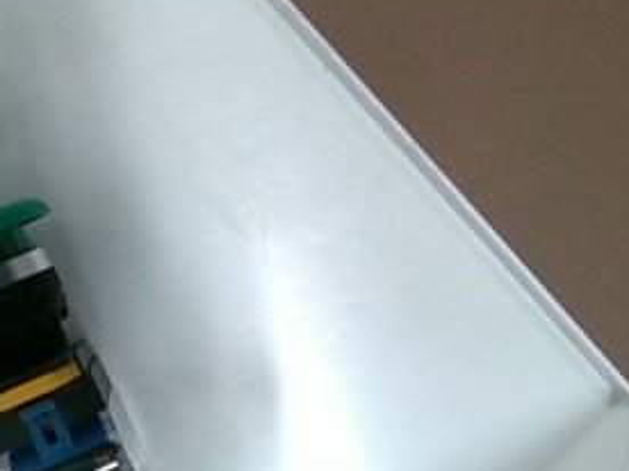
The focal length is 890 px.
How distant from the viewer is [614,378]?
258 millimetres

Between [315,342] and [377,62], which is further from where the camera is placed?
[377,62]

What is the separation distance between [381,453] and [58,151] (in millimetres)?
122

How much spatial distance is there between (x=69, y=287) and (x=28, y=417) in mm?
48

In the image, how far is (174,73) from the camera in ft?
0.78

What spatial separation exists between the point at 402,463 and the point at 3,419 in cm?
11.2

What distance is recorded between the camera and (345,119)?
24.6 centimetres

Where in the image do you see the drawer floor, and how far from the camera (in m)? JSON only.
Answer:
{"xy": [347, 276], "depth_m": 0.247}

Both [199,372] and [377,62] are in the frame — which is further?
[377,62]

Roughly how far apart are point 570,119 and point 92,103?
17.5 cm

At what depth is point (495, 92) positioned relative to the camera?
12.67 inches

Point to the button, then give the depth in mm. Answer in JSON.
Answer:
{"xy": [23, 378], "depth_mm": 192}

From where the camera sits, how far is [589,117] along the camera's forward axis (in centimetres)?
32.7

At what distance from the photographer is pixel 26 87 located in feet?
0.75

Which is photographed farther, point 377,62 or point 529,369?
point 377,62

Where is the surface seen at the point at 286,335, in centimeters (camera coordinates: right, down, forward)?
(-0.9, 2.7, 24.4)

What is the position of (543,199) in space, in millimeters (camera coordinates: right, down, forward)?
(78, -13, 325)

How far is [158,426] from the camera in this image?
0.778 ft

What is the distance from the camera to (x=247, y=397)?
24.2cm
